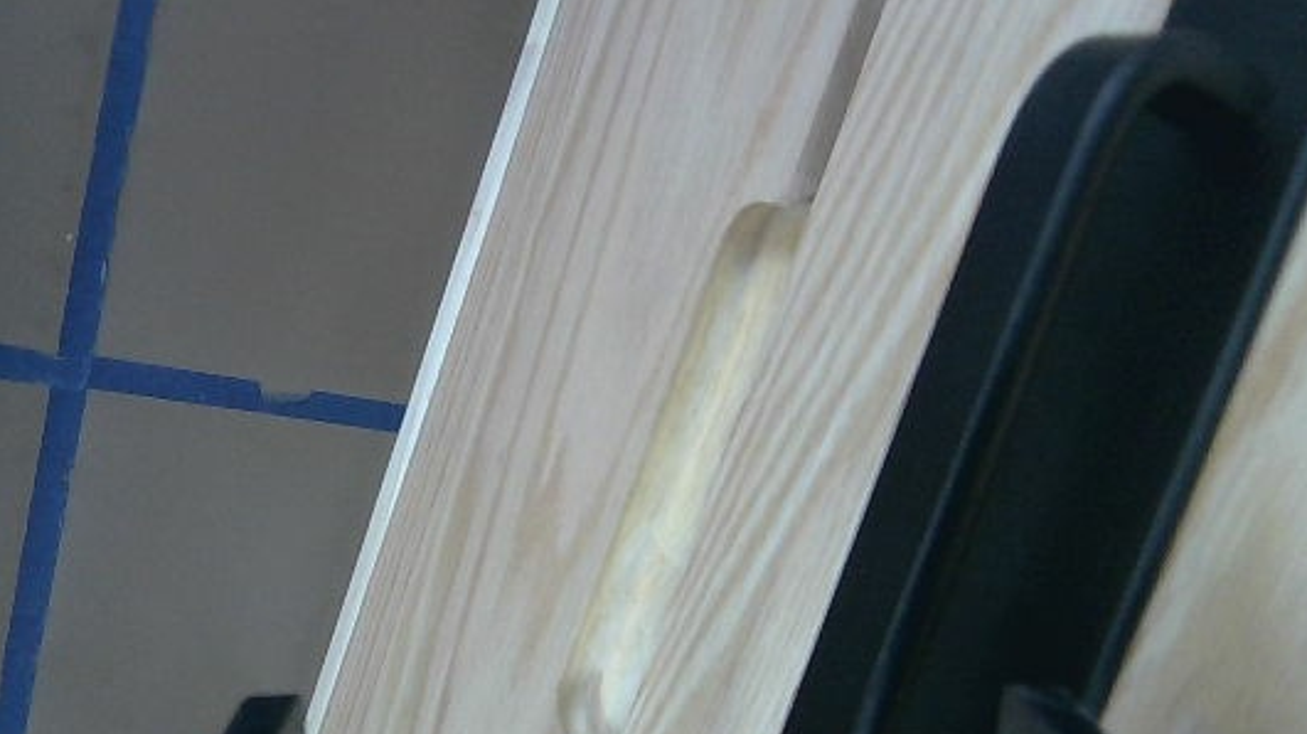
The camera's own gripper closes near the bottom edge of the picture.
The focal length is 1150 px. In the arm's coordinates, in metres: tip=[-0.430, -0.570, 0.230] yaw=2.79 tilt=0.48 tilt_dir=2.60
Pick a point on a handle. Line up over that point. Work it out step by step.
Handle: pixel (990, 548)
Spot straight below the gripper: (280, 383)
Error right in the image ≈ 0.036 m
Error up in the image ≈ 0.027 m, after correcting for the viewing angle (in raw pixels, the point is below the landing spot)
Image right, in the arm's axes = (cos(yaw), sin(yaw)) = (cos(2.79), sin(2.79)) = (-0.939, 0.344)
Image up, in the arm's axes = (-sin(yaw), cos(yaw)) = (-0.344, -0.939)
Move = error right × image right + error up × image up = 0.036 × (-0.939, 0.344) + 0.027 × (-0.344, -0.939) = (-0.043, -0.013) m
Target = tip + move = (-0.430, -0.570) + (-0.043, -0.013) = (-0.473, -0.583) m
Length of the move = √((-0.043)² + (-0.013)²) = 0.045 m
Lined up to begin with (within 0.02 m)? 0.045 ≥ 0.02, so no
